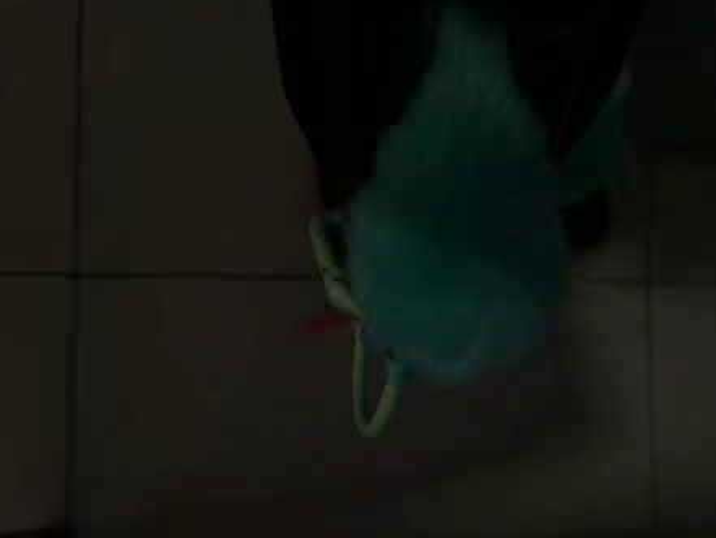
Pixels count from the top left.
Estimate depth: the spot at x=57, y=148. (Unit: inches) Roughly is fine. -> approx. 25 in
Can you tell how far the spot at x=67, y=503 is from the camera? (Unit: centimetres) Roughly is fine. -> approx. 61 cm
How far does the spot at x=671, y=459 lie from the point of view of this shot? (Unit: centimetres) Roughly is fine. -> approx. 68 cm
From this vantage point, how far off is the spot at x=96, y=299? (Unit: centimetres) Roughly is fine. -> approx. 63 cm
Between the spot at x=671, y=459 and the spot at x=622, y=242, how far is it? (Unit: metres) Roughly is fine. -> approx. 0.24 m
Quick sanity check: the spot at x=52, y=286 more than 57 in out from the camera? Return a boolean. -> false
